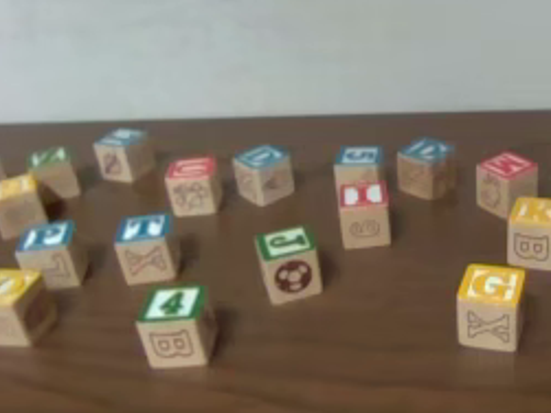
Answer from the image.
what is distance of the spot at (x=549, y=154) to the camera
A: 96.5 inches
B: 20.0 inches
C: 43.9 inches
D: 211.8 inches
B
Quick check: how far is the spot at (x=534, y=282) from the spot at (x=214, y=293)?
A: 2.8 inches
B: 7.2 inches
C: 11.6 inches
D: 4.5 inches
B
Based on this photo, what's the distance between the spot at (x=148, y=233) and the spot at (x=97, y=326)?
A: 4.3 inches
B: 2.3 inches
B
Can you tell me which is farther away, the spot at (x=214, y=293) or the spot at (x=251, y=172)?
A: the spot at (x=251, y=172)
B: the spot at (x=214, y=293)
A
